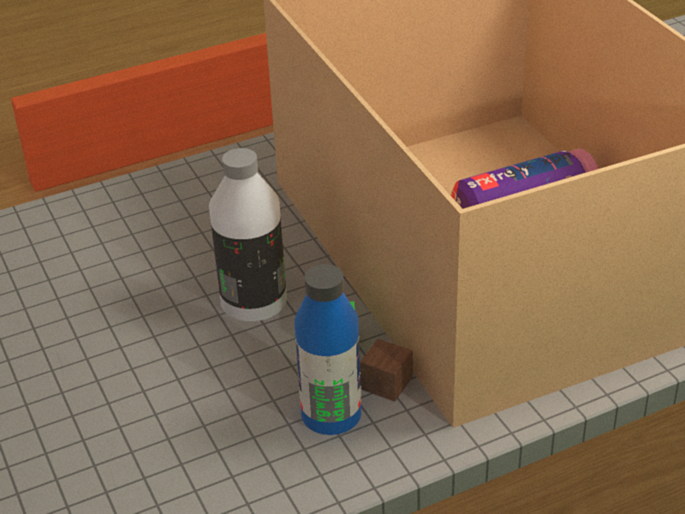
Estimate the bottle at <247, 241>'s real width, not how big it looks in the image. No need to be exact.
6 cm

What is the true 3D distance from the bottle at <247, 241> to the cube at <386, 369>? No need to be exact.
17 cm

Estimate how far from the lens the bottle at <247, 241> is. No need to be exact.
107 cm

